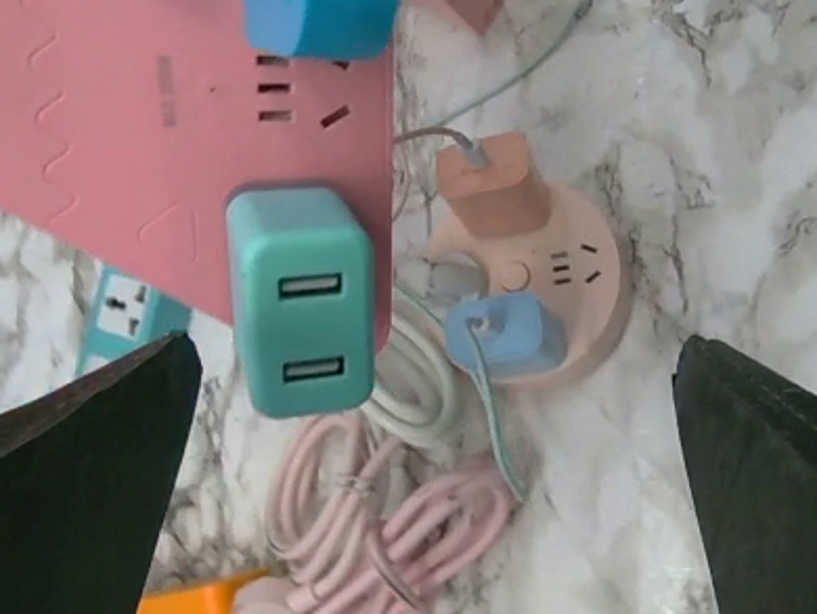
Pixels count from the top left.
Okay, and how long is the teal plug at pixel x=298, y=250?
Roughly 49 mm.
